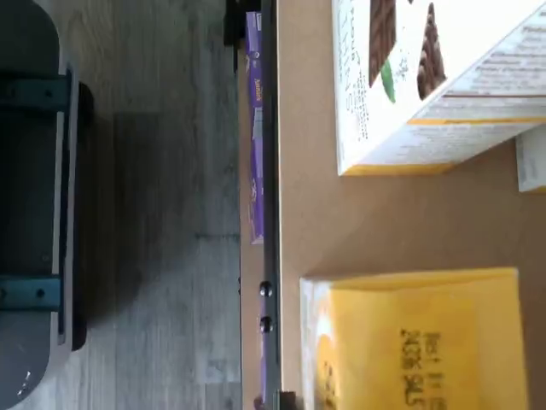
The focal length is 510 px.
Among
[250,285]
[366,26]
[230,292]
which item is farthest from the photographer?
[230,292]

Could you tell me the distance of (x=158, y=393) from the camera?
3.104 feet

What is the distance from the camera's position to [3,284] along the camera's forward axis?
58.5 cm

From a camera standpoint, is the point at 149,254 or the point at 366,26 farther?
the point at 149,254

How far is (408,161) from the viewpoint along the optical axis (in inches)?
9.05

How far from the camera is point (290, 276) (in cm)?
25.3

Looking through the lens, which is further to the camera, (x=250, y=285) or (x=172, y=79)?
(x=172, y=79)

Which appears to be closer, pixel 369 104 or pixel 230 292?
pixel 369 104

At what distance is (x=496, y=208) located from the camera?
0.267 metres

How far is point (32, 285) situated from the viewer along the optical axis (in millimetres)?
593

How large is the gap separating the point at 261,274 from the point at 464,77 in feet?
2.658

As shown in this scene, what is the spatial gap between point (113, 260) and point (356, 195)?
0.794m

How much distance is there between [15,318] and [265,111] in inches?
18.26

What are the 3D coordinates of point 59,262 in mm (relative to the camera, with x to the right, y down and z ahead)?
(-273, 60, 640)

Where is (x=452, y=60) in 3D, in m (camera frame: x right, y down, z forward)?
(0.042, -0.038, 0.127)

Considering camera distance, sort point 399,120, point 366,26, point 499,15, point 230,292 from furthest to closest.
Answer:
point 230,292
point 366,26
point 399,120
point 499,15

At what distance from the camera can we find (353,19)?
0.215 meters

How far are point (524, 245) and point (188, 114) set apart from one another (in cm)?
83.9

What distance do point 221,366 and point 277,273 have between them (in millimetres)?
751

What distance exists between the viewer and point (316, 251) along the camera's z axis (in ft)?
0.838

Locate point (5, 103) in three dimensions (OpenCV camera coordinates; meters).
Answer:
(-0.316, -0.127, 0.596)

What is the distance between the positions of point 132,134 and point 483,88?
0.936m

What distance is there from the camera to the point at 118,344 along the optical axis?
0.948m
